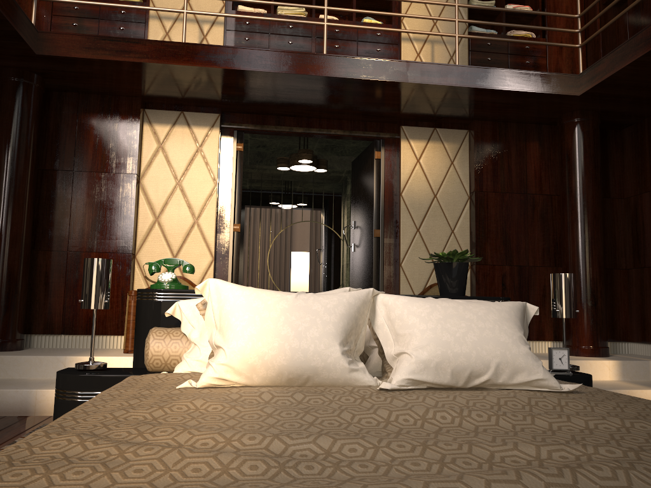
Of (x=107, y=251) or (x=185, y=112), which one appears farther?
(x=185, y=112)

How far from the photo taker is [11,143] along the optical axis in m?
3.84

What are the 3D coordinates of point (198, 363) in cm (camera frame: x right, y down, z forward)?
(-41, 38, 180)

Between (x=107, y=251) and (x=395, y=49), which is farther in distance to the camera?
(x=395, y=49)

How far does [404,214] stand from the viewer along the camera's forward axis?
466cm

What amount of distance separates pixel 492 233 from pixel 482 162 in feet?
1.96

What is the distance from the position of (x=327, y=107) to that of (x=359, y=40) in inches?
30.7

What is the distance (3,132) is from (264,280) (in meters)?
3.15

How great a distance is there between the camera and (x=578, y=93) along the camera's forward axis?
417cm

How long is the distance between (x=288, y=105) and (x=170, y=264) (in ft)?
8.26

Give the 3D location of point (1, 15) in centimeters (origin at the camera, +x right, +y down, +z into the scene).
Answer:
(-182, -129, 317)

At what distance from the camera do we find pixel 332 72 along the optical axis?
3.93 metres

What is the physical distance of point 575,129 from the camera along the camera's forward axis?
14.7ft

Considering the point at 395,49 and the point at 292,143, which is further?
the point at 292,143

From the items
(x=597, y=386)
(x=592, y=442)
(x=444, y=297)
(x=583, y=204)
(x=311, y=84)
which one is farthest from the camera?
(x=583, y=204)

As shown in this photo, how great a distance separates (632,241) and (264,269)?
366cm

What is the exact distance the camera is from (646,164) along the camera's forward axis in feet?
15.1

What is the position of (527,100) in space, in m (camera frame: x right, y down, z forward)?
(1.54, -1.09, 4.29)

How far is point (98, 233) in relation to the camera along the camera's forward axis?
4209mm

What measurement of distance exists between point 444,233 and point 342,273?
201 centimetres

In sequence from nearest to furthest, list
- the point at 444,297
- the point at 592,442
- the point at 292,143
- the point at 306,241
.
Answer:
1. the point at 592,442
2. the point at 444,297
3. the point at 292,143
4. the point at 306,241

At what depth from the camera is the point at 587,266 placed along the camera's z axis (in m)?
4.33

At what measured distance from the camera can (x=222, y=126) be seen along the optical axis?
464 cm
